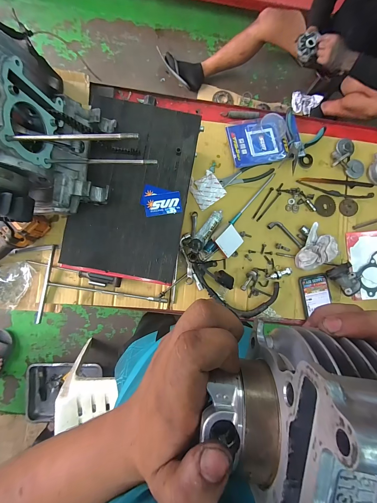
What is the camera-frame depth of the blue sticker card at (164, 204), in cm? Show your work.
Edges: (141, 205), (180, 200)
Actual span parallel to the image plane ≈ 7.9 cm
Span in pixels = sqrt((180 - 141)^2 + (205 - 200)^2) = 39 px
Focal length ≈ 230 px
Distance from the camera = focal length * actual span / span in pixels = 230 * 7.9 / 39 = 46.6 cm
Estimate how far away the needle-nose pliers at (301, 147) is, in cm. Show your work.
Edges: (290, 110), (293, 173)
Actual span parallel to the image plane ≈ 17.4 cm
Span in pixels = sqrt((293 - 290)^2 + (173 - 110)^2) = 63 px
Distance from the camera = focal length * actual span / span in pixels = 230 * 17.4 / 63 = 63.5 cm
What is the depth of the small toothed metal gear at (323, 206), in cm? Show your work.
Edges: (325, 194), (325, 217)
Actual span parallel to the image plane ≈ 6.4 cm
Span in pixels = 217 - 194 = 23 px
Distance from the camera = focal length * actual span / span in pixels = 230 * 6.4 / 23 = 64.0 cm
